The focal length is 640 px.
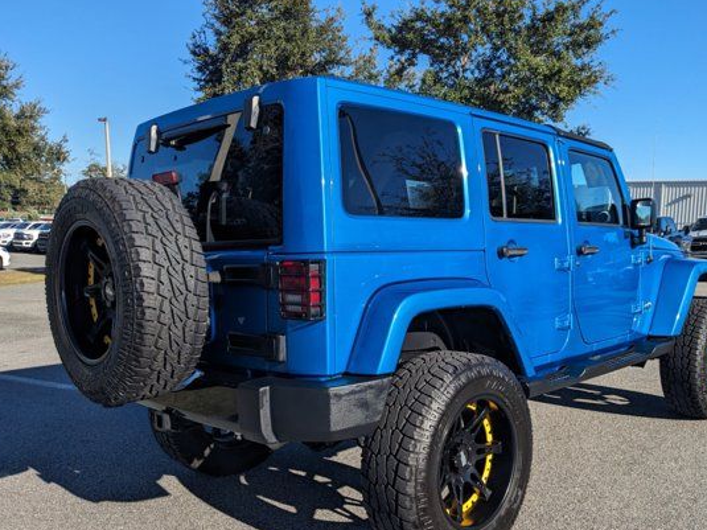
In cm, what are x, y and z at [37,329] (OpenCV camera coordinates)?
(-498, 103, 1034)

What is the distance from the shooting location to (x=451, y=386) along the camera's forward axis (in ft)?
8.63

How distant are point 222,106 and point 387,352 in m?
1.47

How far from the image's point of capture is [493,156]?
345cm

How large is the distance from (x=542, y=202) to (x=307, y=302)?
5.98ft

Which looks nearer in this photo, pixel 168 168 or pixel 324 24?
pixel 168 168

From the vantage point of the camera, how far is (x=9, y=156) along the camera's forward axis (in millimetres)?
24874

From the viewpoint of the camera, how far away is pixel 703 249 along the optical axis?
18.6m

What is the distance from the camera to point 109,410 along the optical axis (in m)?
5.43

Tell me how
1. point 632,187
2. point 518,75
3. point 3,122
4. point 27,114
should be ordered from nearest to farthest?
point 518,75, point 3,122, point 27,114, point 632,187

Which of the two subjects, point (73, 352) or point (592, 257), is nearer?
point (73, 352)

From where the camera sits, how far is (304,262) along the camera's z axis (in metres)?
2.55

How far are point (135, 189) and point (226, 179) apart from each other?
0.47 m

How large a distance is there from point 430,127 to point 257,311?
122 cm

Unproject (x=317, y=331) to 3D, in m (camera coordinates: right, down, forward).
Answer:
(-0.14, 0.26, 2.57)

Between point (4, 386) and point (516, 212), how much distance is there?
5.42 metres

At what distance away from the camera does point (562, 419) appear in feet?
16.1

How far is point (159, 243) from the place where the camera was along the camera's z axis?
2568 mm

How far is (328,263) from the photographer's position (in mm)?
2559

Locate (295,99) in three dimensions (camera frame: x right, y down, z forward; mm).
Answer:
(-241, -687, 2708)

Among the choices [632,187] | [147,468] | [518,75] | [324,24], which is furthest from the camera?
[632,187]

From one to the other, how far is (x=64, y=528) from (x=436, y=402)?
6.85 ft

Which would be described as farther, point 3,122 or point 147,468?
point 3,122
